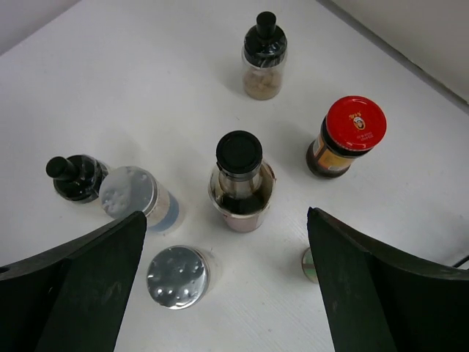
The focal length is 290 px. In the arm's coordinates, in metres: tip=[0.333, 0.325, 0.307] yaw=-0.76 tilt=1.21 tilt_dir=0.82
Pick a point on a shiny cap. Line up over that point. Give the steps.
Shiny cap: at (178, 278)
Where the gripper would land: (237, 256)
Gap right in the image ≈ -0.051 m
Gap up in the image ≈ -0.029 m
Image right, in the arm's axes = (cos(yaw), sin(yaw)) = (cos(-0.76), sin(-0.76)) = (0.725, -0.689)
Image up, in the arm's axes = (-sin(yaw), cos(yaw)) = (0.689, 0.725)
Move = gap right × image right + gap up × image up = -0.051 × (0.725, -0.689) + (-0.029) × (0.689, 0.725) = (-0.057, 0.014) m
Goal = tip + move = (0.333, 0.325) + (-0.057, 0.014) = (0.276, 0.339) m
Distance to move = √((-0.057)² + 0.014²) = 0.059 m
Lined up before the move (within 0.02 m)? 0.059 ≥ 0.02, so no
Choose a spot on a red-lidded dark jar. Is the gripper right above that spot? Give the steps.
Red-lidded dark jar: at (354, 124)
Where the gripper would land: (237, 256)
Gap right in the image ≈ 0.133 m
Gap up in the image ≈ 0.129 m
Image right, in the arm's axes = (cos(yaw), sin(yaw)) = (cos(-0.76), sin(-0.76)) = (0.725, -0.689)
Image up, in the arm's axes = (-sin(yaw), cos(yaw)) = (0.689, 0.725)
Move = gap right × image right + gap up × image up = 0.133 × (0.725, -0.689) + 0.129 × (0.689, 0.725) = (0.185, 0.002) m
Goal = tip + move = (0.333, 0.325) + (0.185, 0.002) = (0.518, 0.327) m
Distance to move = √(0.185² + 0.002²) = 0.185 m
Lined up (within 0.02 m)? 0.185 ≥ 0.02, so no
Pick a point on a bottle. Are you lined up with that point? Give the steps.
Bottle: at (264, 50)
Where the gripper would land: (237, 256)
Gap right in the image ≈ 0.040 m
Gap up in the image ≈ 0.251 m
Image right, in the arm's axes = (cos(yaw), sin(yaw)) = (cos(-0.76), sin(-0.76)) = (0.725, -0.689)
Image up, in the arm's axes = (-sin(yaw), cos(yaw)) = (0.689, 0.725)
Move = gap right × image right + gap up × image up = 0.040 × (0.725, -0.689) + 0.251 × (0.689, 0.725) = (0.202, 0.154) m
Goal = tip + move = (0.333, 0.325) + (0.202, 0.154) = (0.535, 0.479) m
Distance to move = √(0.202² + 0.154²) = 0.254 m
Lined up (within 0.02 m)? 0.254 ≥ 0.02, so no
